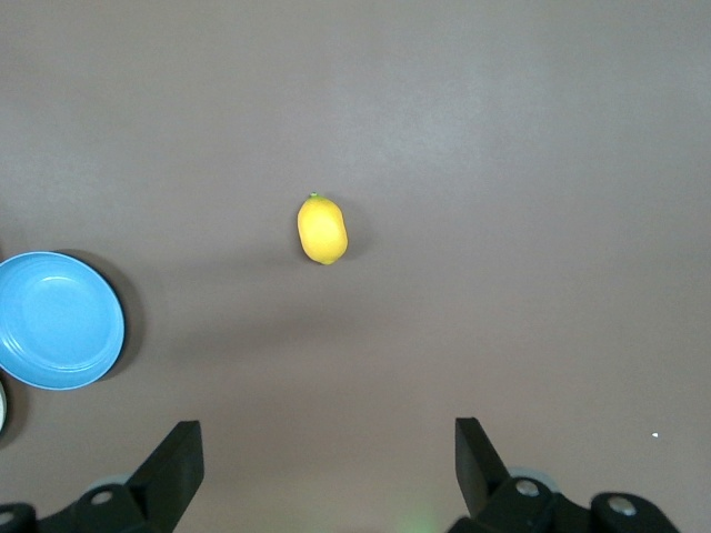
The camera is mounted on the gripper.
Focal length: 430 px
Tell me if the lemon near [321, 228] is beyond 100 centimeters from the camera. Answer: No
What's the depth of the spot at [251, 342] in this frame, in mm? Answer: 617 millimeters
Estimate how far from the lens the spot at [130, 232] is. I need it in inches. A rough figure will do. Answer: 23 inches
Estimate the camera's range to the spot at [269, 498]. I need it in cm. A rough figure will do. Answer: 66 centimeters
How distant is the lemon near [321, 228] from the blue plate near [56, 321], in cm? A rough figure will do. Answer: 40 centimeters
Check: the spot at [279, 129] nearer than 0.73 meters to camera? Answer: Yes
